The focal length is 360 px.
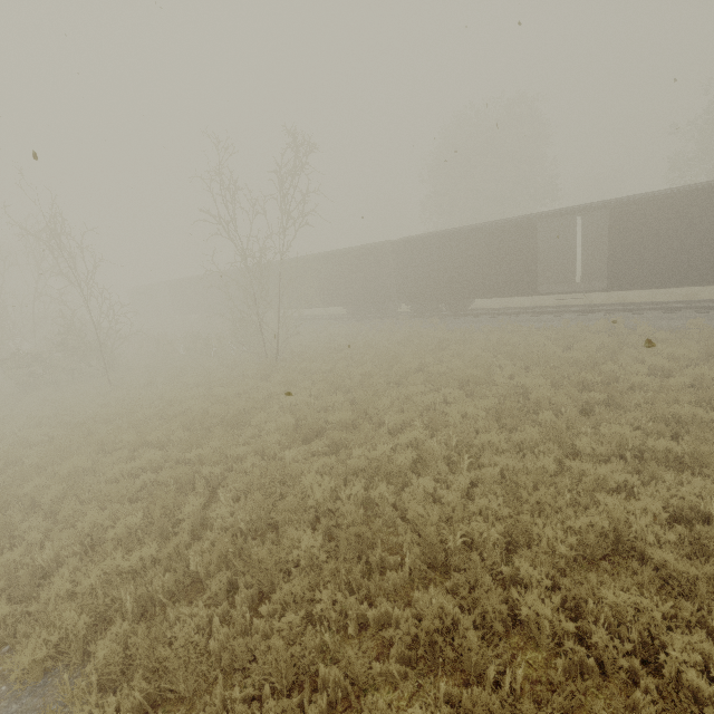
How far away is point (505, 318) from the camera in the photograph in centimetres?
1889

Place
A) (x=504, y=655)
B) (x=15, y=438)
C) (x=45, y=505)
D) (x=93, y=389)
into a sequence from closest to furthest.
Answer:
(x=504, y=655) → (x=45, y=505) → (x=15, y=438) → (x=93, y=389)

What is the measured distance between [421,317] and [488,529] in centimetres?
1833

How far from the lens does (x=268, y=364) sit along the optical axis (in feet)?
56.0

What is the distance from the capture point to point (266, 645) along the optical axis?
430 cm

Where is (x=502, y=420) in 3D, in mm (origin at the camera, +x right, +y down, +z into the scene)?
(3492, 1512, 8562)

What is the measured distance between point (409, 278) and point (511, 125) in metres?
25.2

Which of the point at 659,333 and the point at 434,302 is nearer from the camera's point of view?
the point at 659,333

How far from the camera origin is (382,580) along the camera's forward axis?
5.16 metres

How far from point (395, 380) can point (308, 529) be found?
7.58m

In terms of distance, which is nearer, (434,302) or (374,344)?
(374,344)

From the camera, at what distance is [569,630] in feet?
12.1

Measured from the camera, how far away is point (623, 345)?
42.1ft

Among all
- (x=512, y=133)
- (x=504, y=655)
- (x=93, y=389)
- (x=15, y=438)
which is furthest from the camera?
(x=512, y=133)

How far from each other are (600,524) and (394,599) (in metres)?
3.06

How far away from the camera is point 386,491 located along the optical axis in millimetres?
6789

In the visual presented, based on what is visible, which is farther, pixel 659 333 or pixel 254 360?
pixel 254 360

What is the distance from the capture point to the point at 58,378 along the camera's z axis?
1842cm

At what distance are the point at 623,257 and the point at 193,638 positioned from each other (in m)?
18.7

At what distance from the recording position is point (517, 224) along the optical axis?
675 inches

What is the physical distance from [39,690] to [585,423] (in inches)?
395

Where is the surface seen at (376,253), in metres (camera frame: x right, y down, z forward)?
(1.21, -6.41, 22.17)
